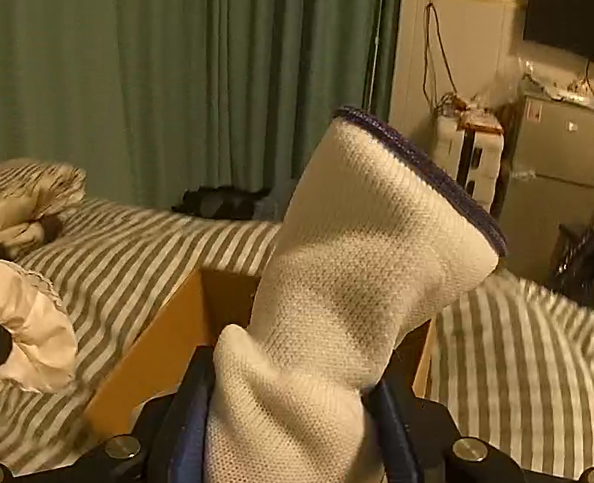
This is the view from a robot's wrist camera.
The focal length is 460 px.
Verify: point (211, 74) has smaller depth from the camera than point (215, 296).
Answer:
Nope.
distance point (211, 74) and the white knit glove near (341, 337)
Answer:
About 229.8 centimetres, straight-line.
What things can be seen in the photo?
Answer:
The photo shows a white knitted item with a dark blue edge held by a gripper, an open cardboard box, a striped bed, green curtains, a fridge and part of a dark screen on the wall.
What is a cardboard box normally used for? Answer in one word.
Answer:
Storage
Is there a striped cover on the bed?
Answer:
Yes, the bed has a striped cover.
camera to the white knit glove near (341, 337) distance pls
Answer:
The depth is 10.1 centimetres.
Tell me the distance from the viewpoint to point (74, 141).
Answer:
Around 137.9 centimetres.
